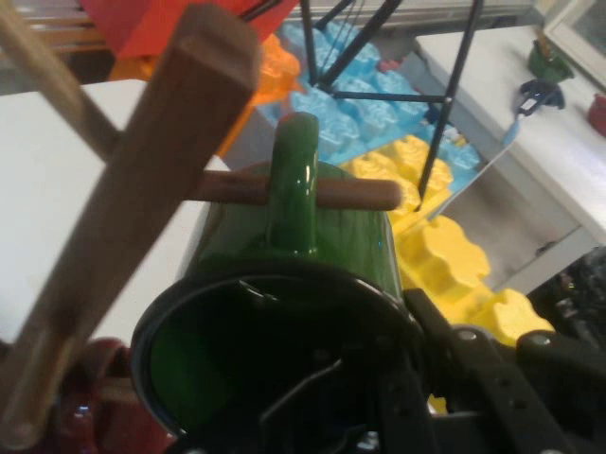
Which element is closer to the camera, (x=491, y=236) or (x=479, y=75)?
(x=479, y=75)

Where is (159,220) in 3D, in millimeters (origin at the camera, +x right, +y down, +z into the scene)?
(-41, -1, 162)

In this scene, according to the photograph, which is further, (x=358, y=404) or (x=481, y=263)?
(x=481, y=263)

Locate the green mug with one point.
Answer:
[283,275]

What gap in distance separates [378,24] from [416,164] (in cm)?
24.1

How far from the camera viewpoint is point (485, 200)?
7.728 feet

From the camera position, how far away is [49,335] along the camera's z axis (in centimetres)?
18.5

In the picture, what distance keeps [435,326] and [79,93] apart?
108 mm

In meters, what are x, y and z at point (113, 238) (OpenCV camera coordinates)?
(-0.055, 0.004, 0.167)

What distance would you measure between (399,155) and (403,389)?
0.916 m

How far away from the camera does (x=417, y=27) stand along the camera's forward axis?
4.675ft

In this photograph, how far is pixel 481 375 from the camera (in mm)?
113

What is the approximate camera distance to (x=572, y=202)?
3.859ft

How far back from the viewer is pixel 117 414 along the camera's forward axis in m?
0.261

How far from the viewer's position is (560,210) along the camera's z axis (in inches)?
47.22

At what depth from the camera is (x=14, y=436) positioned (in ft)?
0.450

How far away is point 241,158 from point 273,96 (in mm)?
113

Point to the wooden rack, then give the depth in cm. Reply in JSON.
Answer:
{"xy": [142, 200], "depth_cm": 15.6}

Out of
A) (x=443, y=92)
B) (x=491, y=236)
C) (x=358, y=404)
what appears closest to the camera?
(x=358, y=404)
